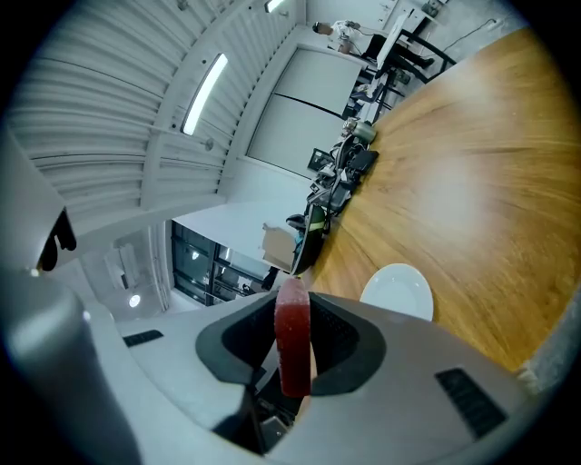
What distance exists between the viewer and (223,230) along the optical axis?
3368 mm

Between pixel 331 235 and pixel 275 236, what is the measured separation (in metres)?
2.67

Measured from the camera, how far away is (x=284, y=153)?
2940mm

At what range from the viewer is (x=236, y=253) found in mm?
3763

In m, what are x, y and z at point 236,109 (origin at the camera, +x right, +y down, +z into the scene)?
(-1.220, -2.551, 2.271)

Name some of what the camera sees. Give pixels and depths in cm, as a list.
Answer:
- plate (397, 291): 17.6 cm

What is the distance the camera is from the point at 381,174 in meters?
0.36

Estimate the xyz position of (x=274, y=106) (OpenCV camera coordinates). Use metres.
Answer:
(-0.444, -2.902, 2.627)

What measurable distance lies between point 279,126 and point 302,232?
316.2 centimetres

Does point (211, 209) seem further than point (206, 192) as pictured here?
Yes

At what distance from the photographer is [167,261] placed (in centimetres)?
382.7

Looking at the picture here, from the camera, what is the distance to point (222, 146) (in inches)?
101.18

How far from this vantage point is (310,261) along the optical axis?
0.71 meters

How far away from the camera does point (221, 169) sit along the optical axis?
9.612ft

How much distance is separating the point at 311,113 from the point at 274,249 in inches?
133.35

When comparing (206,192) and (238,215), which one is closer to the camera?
(206,192)

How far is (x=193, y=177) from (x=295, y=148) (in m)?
2.24

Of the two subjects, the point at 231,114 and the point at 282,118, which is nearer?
the point at 231,114
